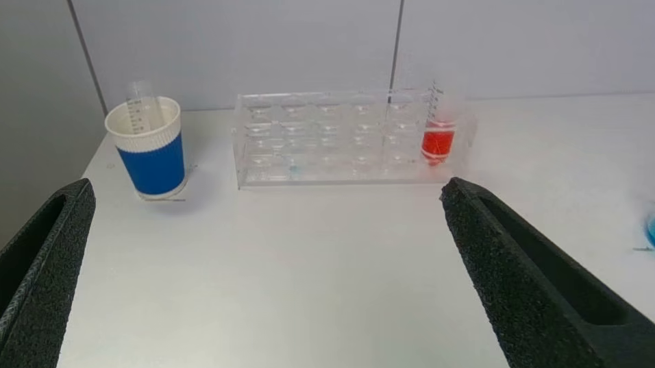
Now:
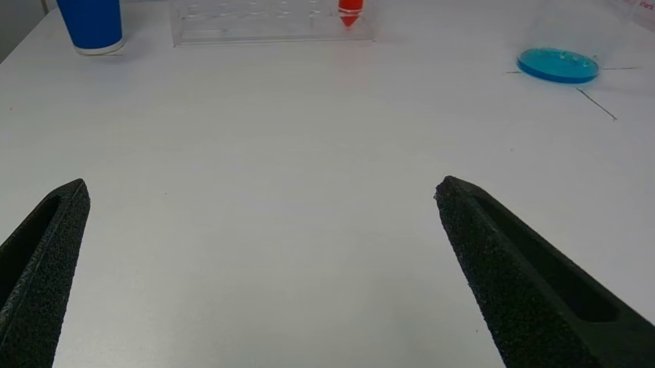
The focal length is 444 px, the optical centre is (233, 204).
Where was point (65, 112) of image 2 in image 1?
[127, 294]
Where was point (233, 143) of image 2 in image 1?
[307, 363]
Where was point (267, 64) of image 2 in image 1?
[341, 224]
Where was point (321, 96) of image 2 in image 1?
[405, 286]
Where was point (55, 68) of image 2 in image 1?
[117, 220]
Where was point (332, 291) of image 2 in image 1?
out of view
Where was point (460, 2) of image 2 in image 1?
[561, 117]
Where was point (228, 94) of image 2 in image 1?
[299, 275]
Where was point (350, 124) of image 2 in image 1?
[441, 339]
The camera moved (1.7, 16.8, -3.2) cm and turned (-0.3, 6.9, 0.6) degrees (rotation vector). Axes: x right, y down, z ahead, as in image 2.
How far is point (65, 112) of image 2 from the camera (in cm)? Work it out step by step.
In image 1: (127, 294)
Lens distortion: small
Without the rotation = (127, 294) rotated by (0.3, -6.9, -0.6) degrees = (70, 296)
Disparity in y = 296 - 112 = 184 px
Pixels from centre = 296 - 204 = 92 px
Depth = (focal length · move down - pixels from centre · move ahead) / disparity = (444 · 16.8 - 92 · (-3.2)) / 184 = (7459.2 - (-294.4)) / 184 = 7753.6 / 184 = 42.1 cm
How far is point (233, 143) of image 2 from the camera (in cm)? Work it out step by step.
In image 1: (307, 363)
Lens distortion: small
Without the rotation = (307, 363) rotated by (0.3, -6.9, -0.6) degrees = (254, 358)
Disparity in y = 358 - 143 = 215 px
Pixels from centre = 358 - 204 = 154 px
Depth = (focal length · move down - pixels from centre · move ahead) / disparity = (444 · 16.8 - 154 · (-3.2)) / 215 = (7459.2 - (-492.8)) / 215 = 7952 / 215 = 37.0 cm
